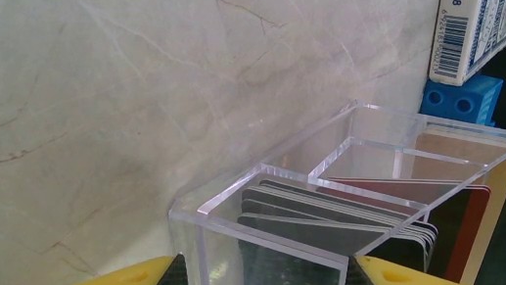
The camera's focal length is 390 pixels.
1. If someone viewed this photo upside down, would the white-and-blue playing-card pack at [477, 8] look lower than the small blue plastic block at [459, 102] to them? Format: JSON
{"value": "yes"}
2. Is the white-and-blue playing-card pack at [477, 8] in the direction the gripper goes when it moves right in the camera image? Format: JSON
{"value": "yes"}
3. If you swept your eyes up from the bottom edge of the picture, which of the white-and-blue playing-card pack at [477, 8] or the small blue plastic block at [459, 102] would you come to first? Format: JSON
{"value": "the small blue plastic block"}
